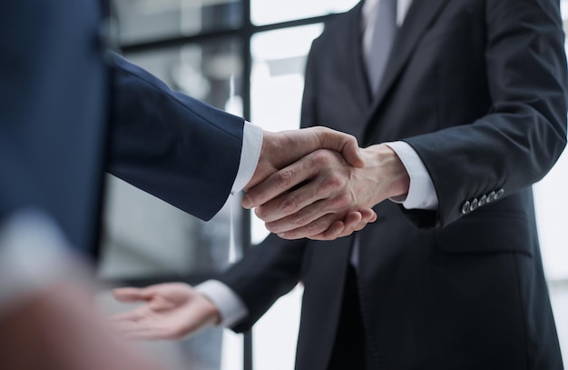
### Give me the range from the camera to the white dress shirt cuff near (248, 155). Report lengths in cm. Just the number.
111.5

